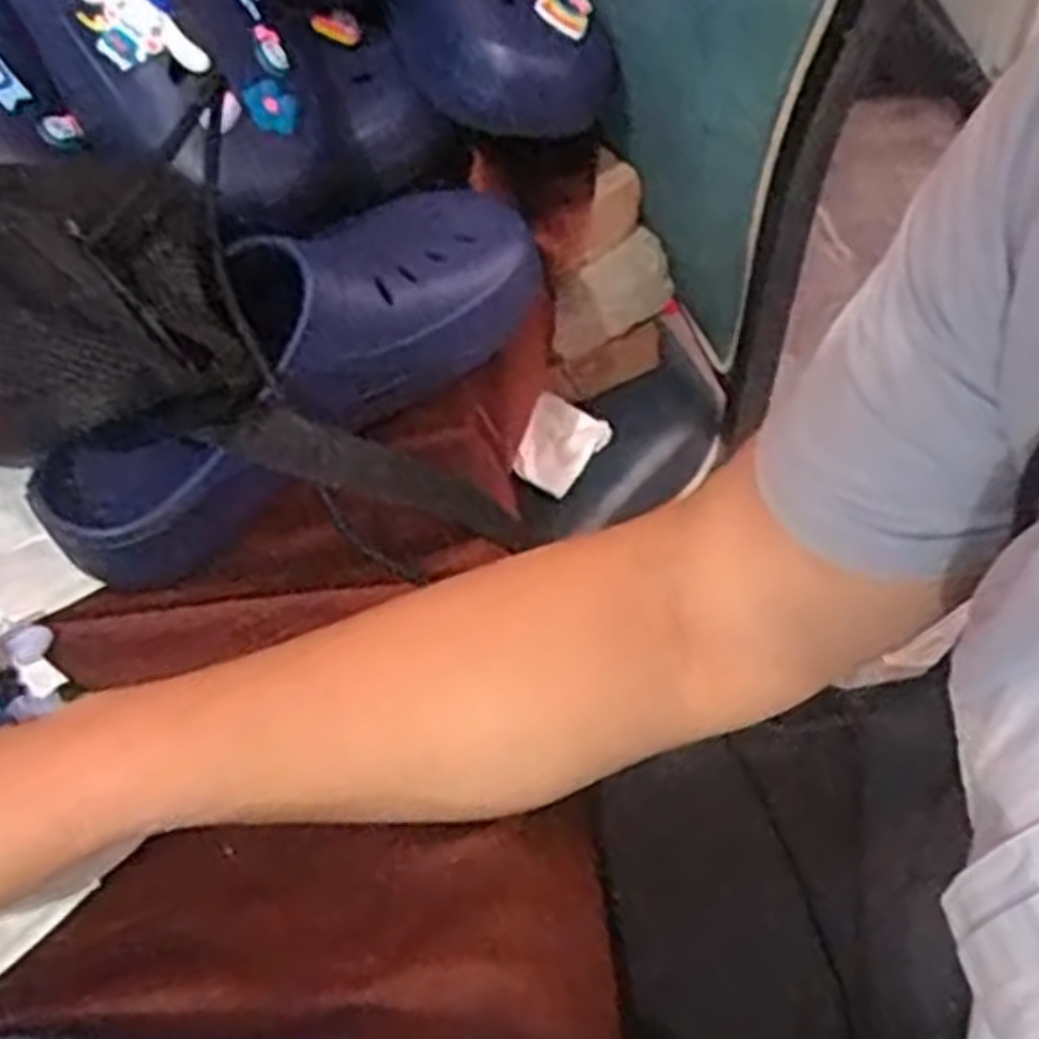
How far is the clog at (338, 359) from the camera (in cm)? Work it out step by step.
Edge pixels: (51, 536), (504, 203)
Physical size ≈ 25.3 cm
Size in pixels = √((504 − 51)² + (536 − 203)²) = 562 px
Focal length ≈ 1120 px
Depth = focal length × physical size / size in pixels = 1120 × 25.3 / 562 = 50.4 cm
